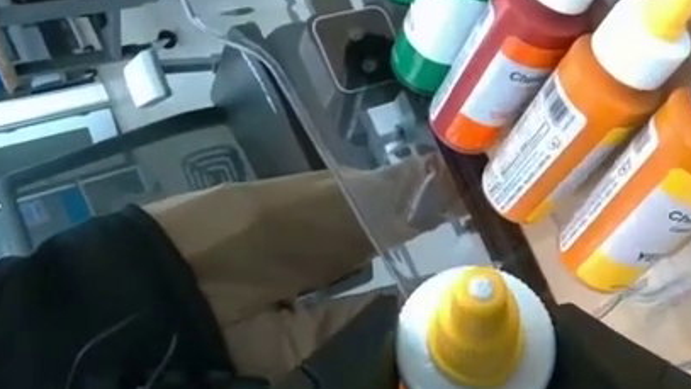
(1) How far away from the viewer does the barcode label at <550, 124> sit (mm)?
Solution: It's roughly 185 mm from the lens.
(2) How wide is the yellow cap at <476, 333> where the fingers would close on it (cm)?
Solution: Roughly 1.4 cm.
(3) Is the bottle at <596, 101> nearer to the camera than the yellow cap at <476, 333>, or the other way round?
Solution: The yellow cap is closest.
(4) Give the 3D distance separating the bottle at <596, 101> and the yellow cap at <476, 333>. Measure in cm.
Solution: That's roughly 11.0 cm.
